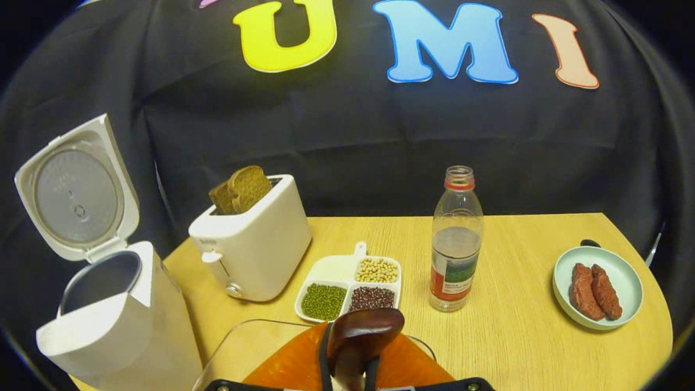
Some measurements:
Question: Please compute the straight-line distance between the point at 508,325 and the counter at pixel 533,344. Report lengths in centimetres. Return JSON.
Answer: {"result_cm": 5.3}

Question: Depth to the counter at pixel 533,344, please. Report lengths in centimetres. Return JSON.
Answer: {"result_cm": 20.4}

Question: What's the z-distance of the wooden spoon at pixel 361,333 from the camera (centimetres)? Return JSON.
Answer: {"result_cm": 8.4}

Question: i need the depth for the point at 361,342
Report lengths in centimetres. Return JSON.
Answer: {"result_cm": 8.4}

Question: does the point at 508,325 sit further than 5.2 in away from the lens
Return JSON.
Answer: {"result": true}

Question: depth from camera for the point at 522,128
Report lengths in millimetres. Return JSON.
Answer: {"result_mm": 498}

